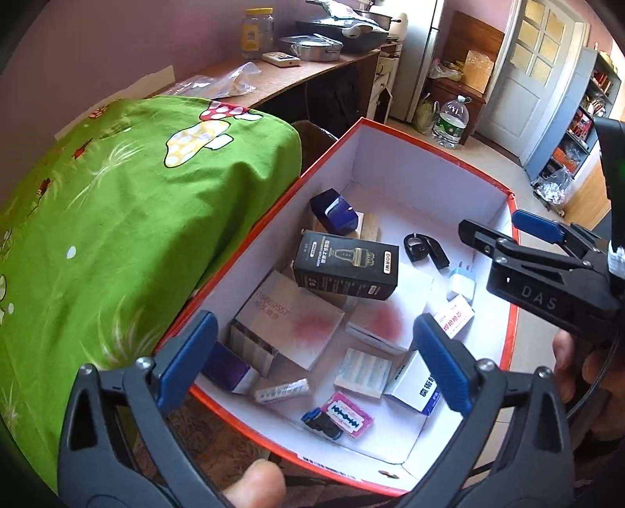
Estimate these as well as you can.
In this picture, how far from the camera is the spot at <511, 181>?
It's 150.4 centimetres away.

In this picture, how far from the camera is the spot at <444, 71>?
It's 128.7 centimetres away.

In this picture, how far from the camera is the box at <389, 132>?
It's 27.4 centimetres away.

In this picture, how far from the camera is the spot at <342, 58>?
It's 52.9 centimetres away.

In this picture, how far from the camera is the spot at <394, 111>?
It's 160.6 centimetres away.

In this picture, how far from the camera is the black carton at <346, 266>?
It's 19.7 centimetres away.

